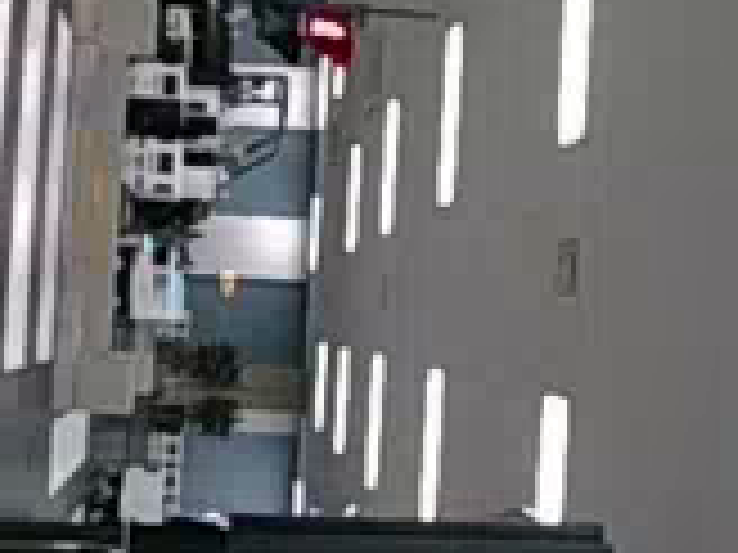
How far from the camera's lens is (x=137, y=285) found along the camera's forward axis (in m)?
8.426

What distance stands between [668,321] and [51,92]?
3.604m

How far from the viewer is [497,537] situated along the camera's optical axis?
1.779 meters

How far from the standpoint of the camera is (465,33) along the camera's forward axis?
6371 millimetres

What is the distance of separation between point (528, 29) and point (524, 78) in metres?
0.248

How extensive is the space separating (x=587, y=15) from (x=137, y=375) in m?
3.934

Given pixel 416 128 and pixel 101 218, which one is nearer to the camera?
pixel 101 218

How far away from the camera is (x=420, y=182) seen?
24.489ft

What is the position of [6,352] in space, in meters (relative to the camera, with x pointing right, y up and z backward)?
(-1.787, -0.376, -4.610)

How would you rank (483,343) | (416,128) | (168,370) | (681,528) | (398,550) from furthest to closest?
(168,370) → (416,128) → (483,343) → (681,528) → (398,550)

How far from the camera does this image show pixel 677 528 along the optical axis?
3.291 meters

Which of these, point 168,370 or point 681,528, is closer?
point 681,528

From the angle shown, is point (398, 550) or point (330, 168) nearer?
point (398, 550)

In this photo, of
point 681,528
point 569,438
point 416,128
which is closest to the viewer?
point 681,528

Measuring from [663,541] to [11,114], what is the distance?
3295mm

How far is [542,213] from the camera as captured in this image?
472.7 cm

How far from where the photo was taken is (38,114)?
16.522 ft

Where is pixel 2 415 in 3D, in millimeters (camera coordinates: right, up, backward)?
(-1783, -679, -4533)

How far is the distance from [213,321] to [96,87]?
4785mm

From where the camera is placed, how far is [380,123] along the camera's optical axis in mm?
9112

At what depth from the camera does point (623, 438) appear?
3.737 m

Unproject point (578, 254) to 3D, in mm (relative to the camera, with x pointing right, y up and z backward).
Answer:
(865, 93, -4283)

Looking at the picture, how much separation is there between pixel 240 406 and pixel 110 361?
4611mm
